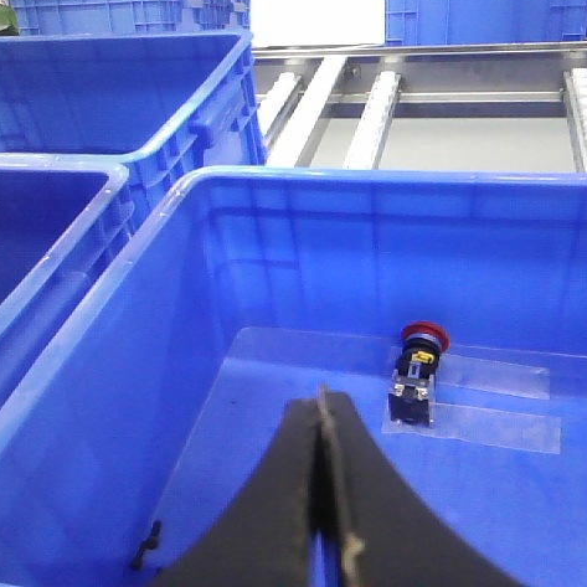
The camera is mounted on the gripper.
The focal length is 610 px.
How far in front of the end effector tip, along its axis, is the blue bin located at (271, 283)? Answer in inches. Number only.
15

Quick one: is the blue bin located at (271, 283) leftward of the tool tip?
yep

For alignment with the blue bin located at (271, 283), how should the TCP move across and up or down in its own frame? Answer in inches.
left by 1, down by 5

